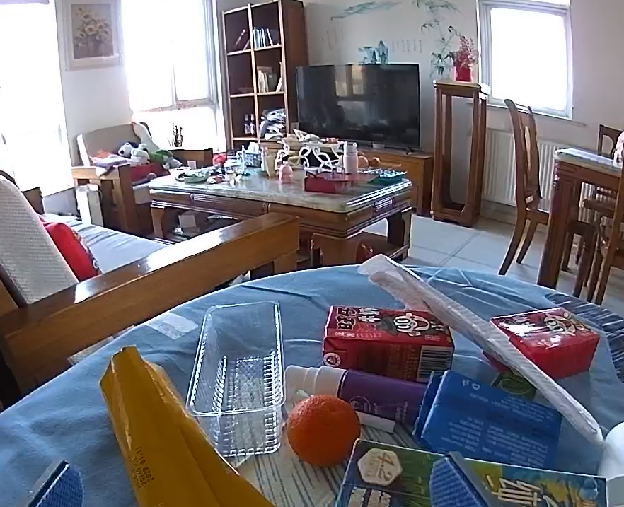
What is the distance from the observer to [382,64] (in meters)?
3.44

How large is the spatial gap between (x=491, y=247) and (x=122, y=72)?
10.551 ft

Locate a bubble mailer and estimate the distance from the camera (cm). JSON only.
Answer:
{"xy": [511, 356], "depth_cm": 21.6}

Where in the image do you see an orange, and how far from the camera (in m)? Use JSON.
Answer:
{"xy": [323, 429], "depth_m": 0.202}

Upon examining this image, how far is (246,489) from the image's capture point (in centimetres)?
16.7

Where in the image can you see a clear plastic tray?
(242, 375)

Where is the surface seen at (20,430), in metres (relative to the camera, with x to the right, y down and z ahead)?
(-0.177, 0.101, 0.206)

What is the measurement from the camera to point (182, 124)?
12.946ft

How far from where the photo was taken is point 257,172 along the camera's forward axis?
2497mm

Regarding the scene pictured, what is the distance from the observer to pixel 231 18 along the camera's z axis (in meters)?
4.04

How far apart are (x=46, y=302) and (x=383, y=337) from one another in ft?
2.36

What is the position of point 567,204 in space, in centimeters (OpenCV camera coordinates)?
(121.2, -28.7, 181.8)

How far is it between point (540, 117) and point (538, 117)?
0.061ft

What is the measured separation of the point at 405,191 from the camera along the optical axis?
2315 mm

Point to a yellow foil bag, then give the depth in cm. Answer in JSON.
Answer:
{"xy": [189, 477], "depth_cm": 16.4}

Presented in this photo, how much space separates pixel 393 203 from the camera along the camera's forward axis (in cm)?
222.5

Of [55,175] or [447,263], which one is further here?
[55,175]

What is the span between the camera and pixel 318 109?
3.91 m

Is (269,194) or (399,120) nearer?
(269,194)

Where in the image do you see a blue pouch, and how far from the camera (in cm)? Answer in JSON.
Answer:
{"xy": [493, 428], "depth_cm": 19.1}

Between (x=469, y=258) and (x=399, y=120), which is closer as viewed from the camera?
(x=469, y=258)

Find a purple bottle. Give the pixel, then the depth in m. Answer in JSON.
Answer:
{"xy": [373, 396], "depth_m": 0.243}

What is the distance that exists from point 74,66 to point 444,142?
116.85 inches
